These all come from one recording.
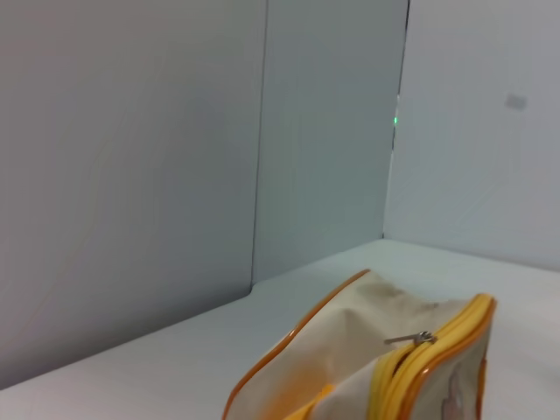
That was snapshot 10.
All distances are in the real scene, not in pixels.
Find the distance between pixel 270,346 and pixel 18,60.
346 mm

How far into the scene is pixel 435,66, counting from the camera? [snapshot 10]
950 mm

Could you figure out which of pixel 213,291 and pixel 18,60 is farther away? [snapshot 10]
Pixel 213,291

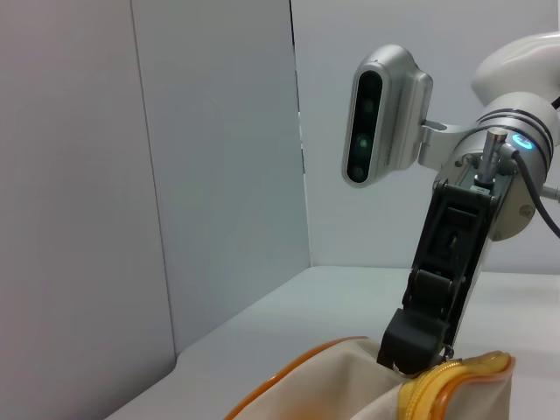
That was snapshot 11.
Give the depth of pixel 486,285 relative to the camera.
797 mm

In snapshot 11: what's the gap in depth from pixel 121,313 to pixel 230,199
195 mm

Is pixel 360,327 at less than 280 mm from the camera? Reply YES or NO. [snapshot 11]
NO

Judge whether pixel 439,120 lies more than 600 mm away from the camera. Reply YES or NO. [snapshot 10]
YES

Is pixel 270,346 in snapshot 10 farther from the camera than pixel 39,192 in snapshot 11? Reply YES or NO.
YES

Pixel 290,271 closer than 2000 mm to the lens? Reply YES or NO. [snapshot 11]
YES

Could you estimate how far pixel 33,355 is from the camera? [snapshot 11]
465 mm

